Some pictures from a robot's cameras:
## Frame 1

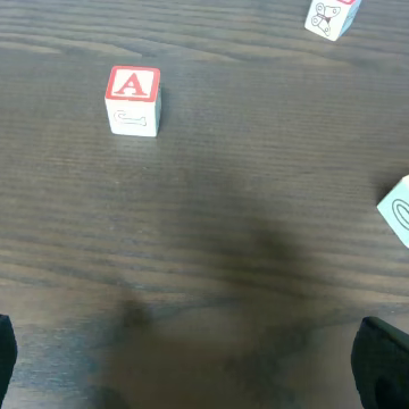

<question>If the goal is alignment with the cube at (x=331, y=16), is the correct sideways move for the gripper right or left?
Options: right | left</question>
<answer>right</answer>
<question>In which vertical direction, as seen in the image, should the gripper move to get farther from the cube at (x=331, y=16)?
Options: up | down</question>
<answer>down</answer>
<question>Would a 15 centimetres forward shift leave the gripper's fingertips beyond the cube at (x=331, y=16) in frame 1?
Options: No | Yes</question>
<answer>No</answer>
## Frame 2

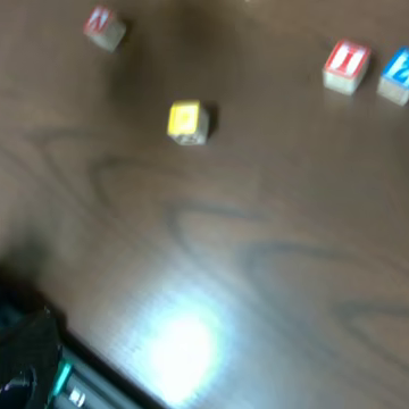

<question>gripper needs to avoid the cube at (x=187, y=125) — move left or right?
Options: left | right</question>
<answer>right</answer>
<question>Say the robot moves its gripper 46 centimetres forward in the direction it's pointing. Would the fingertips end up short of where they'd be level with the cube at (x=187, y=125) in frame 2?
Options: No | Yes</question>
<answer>No</answer>
